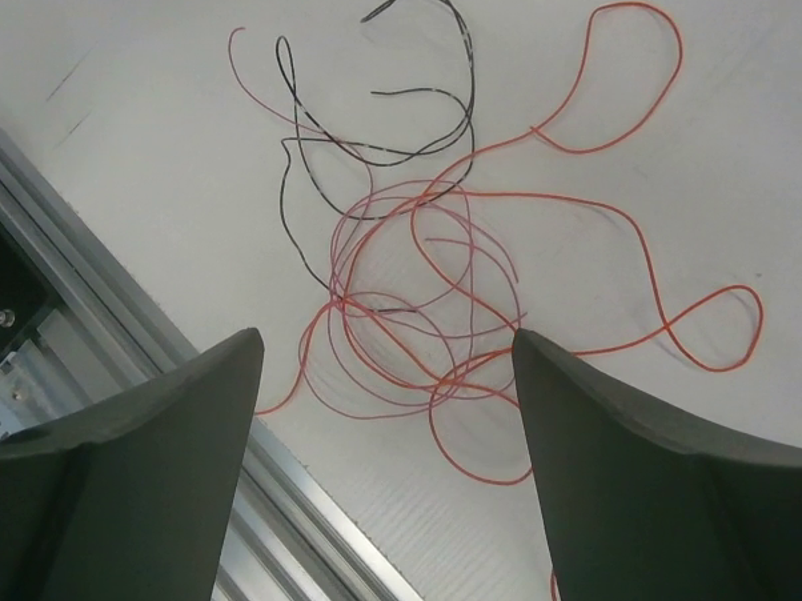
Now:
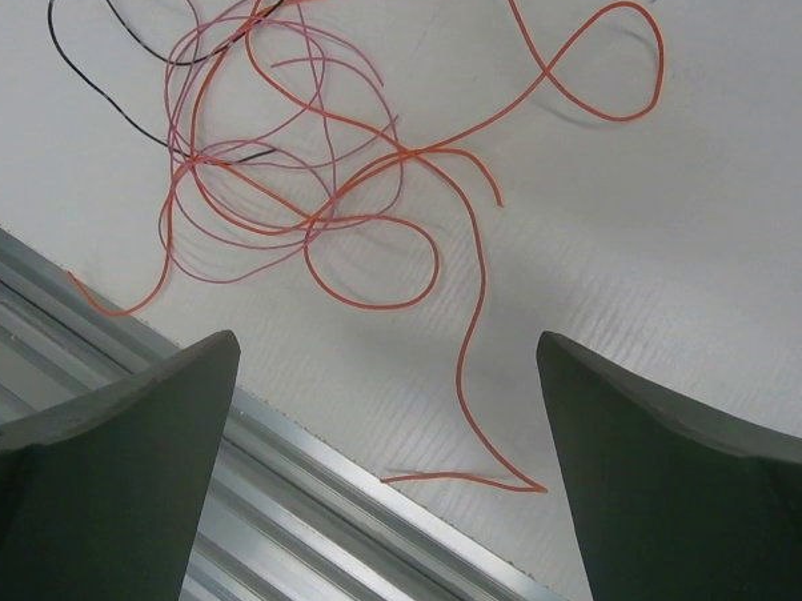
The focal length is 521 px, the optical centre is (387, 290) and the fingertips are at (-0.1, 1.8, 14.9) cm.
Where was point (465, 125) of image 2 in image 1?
[586, 340]
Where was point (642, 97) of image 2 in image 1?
[737, 358]
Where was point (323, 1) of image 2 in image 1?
[481, 199]
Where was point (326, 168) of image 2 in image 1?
[456, 340]
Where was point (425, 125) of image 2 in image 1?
[548, 326]
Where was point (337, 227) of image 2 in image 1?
[461, 396]
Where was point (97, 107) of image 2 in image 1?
[273, 232]
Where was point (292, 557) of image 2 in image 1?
out of view
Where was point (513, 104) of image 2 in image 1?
[635, 342]
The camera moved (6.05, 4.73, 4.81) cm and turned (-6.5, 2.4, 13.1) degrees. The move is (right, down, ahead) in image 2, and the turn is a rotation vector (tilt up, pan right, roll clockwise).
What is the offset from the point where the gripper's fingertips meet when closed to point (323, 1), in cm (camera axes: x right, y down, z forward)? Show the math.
Match in image 1: (481, 199)
Lens distortion: small
Corrected for the turn = (481, 199) rotated by (6.5, -2.4, -13.1) degrees = (431, 121)
Disparity in y = 121 − 1 = 120 px
Pixels from centre = 121 − 290 = -169 px
Depth = (focal length × move down − pixels from centre × move ahead) / disparity = (521 × 4.73 − (-169) × 4.81) / 120 = (2464.33 − (-812.89)) / 120 = 3277.22 / 120 = 27.3 cm
Right of the camera = (x − centre x) × depth / focal length = (323 − 387) × 27.3 / 521 = -3.4 cm
Down from the camera = (y − centre y) × depth / focal length = (1 − 290) × 27.3 / 521 = -15.1 cm
Offset = (right, down, depth) − fingertips = (-3.4, -15.1, 27.3) − (-0.1, 1.8, 14.9) = (-3.3, -16.9, 12.4) cm
Between the fingers? no
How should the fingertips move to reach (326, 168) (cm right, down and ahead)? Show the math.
Match in image 1: (456, 340)
Lens distortion: small
Corrected for the turn = (456, 340) rotated by (6.5, -2.4, -13.1) degrees = (437, 267)
Disparity in x = 437 − 326 = 111 px
Pixels from centre = 437 − 387 = 50 px
Depth = (focal length × move right − pixels from centre × move ahead) / disparity = (521 × 6.05 − 50 × 4.81) / 111 = (3152.05 − 240.5) / 111 = 2911.55 / 111 = 26.2 cm
Right of the camera = (x − centre x) × depth / focal length = (326 − 387) × 26.2 / 521 = -3.1 cm
Down from the camera = (y − centre y) × depth / focal length = (168 − 290) × 26.2 / 521 = -6.1 cm
Offset = (right, down, depth) − fingertips = (-3.1, -6.1, 26.2) − (-0.1, 1.8, 14.9) = (-3.0, -7.9, 11.3) cm
Between the fingers? no
